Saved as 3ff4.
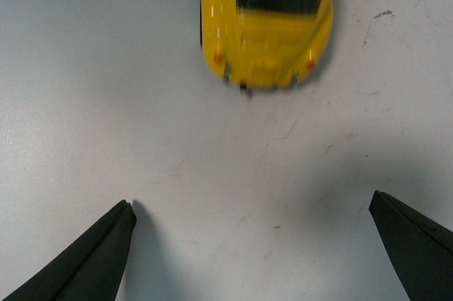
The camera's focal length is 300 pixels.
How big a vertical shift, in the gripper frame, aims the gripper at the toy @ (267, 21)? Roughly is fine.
Up: 6 cm
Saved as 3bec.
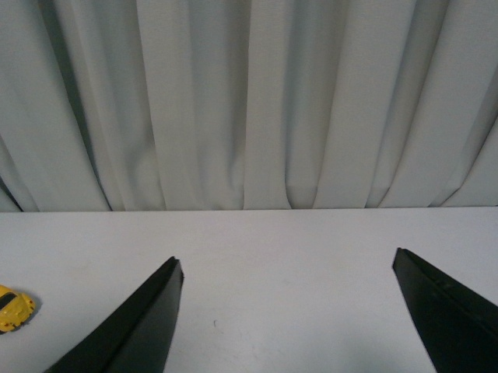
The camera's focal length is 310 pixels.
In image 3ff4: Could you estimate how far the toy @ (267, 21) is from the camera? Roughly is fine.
8 cm
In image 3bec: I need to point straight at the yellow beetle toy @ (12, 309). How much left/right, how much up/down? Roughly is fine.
Left: 29 cm; down: 24 cm
